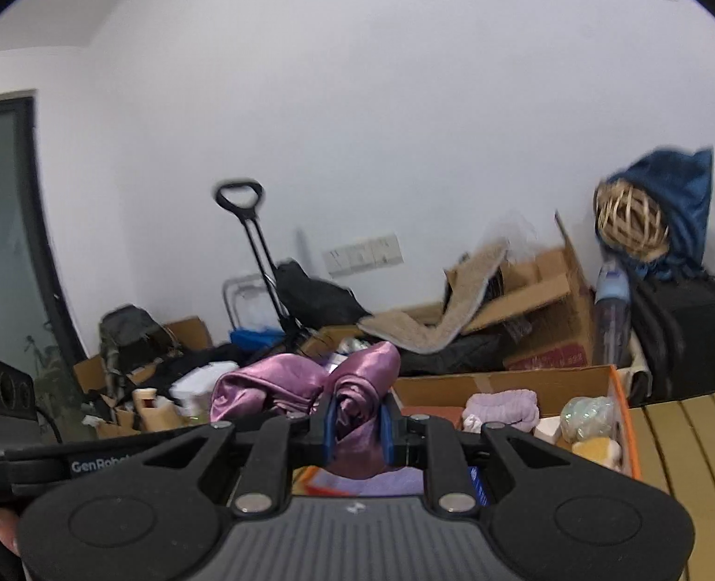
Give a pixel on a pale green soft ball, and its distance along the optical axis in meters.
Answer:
[589, 411], 0.299 meters

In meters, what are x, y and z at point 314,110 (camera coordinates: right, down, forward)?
(-0.136, -0.576, 0.994)

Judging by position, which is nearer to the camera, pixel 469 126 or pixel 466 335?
pixel 466 335

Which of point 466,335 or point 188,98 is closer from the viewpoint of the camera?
point 466,335

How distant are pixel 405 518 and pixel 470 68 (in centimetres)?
102.3

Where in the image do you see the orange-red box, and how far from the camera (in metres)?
(622,402), 0.266 metres

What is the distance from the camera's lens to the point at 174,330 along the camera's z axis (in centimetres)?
149.7

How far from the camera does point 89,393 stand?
129.8 centimetres

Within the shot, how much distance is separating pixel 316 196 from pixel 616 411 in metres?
0.998

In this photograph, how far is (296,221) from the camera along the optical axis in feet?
3.733

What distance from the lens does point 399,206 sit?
0.985 metres

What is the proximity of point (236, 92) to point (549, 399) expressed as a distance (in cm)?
131.4

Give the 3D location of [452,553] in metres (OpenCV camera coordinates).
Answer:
(0.015, 0.039, 0.040)

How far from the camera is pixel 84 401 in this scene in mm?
1255

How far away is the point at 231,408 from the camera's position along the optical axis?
15.3 centimetres

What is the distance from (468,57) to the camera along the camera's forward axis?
767 millimetres

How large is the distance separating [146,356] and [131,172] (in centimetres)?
91.9

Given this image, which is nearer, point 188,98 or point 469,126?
point 469,126

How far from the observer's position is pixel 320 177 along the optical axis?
3.470 feet
